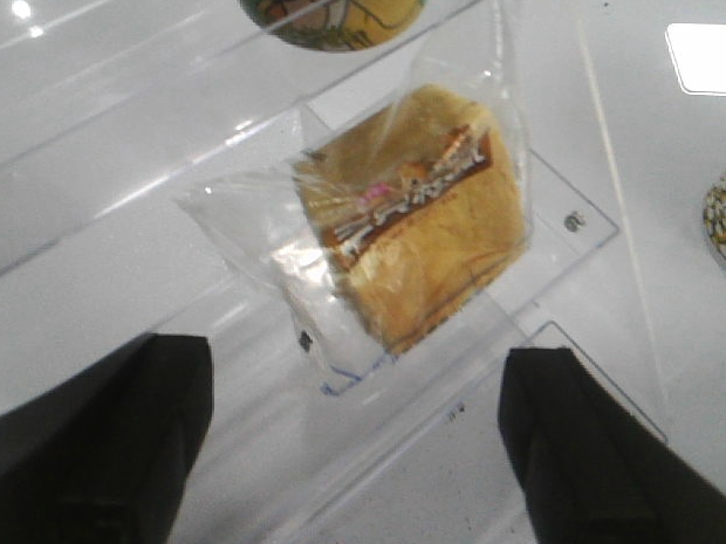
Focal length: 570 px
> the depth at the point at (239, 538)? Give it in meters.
approximately 0.293 m
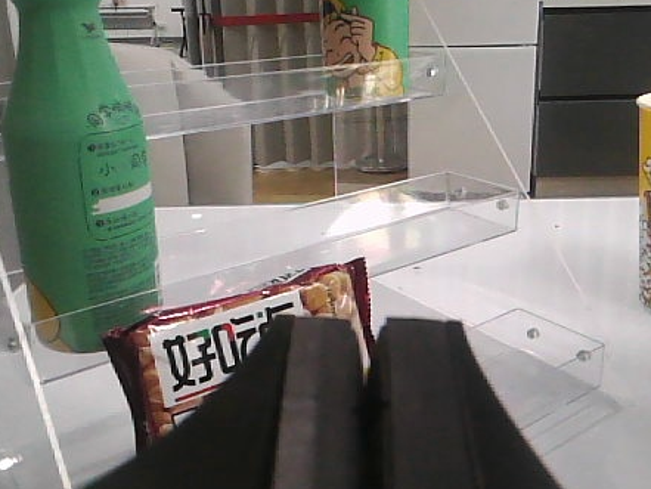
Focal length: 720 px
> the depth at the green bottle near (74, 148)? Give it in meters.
approximately 0.341 m
